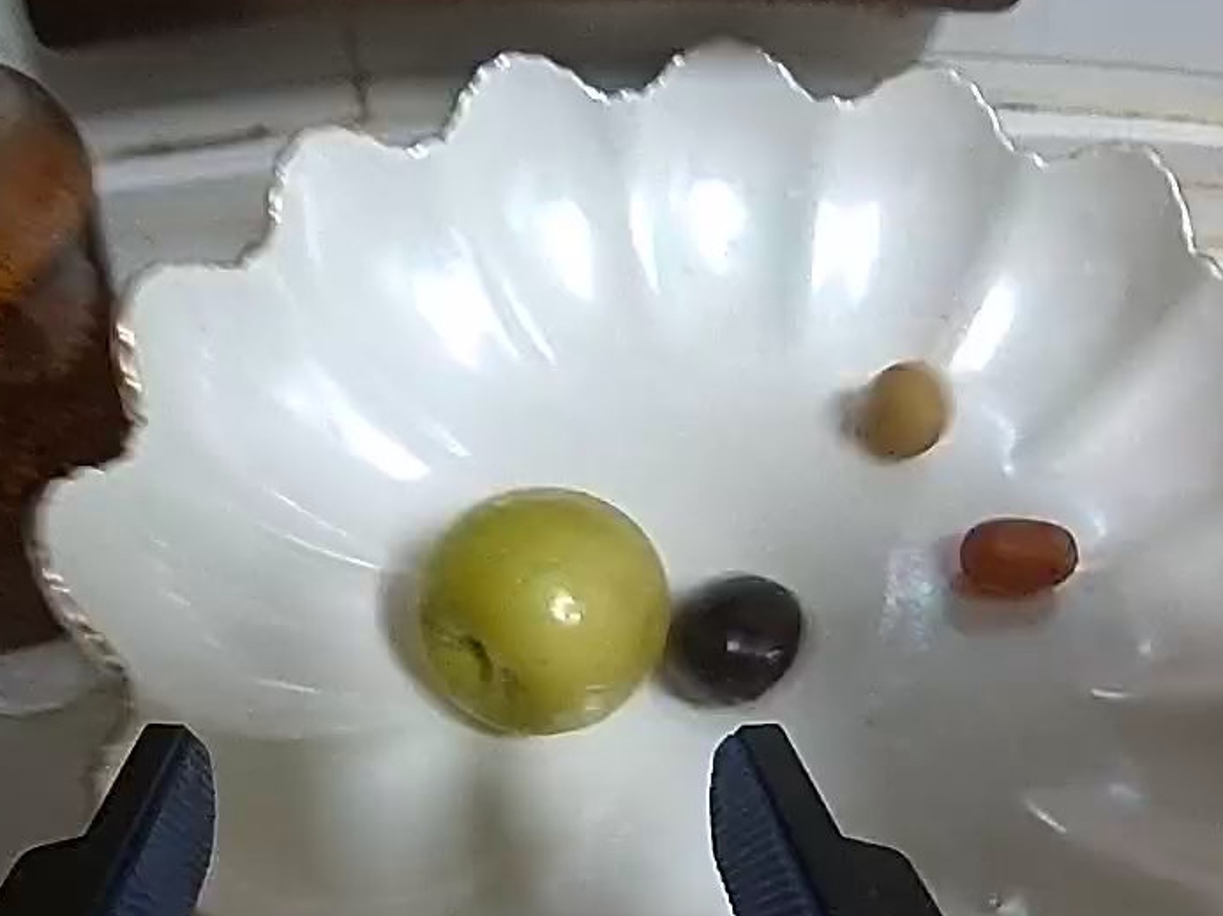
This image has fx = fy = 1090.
The green fruit at (540, 613) is where the dark fruit at (735, 639) has to end up. Which way does it move, left or right? -> left
Does the small tan fruit at (907, 410) need to move down or up in the image so that it reaches the dark fruit at (735, 639)? -> down
Based on the image, is the green fruit at (540, 613) less than 30 mm across? Answer yes or no. -> no
When the green fruit at (540, 613) is moved to the small tan fruit at (907, 410), does it go right or left in the photo? -> right
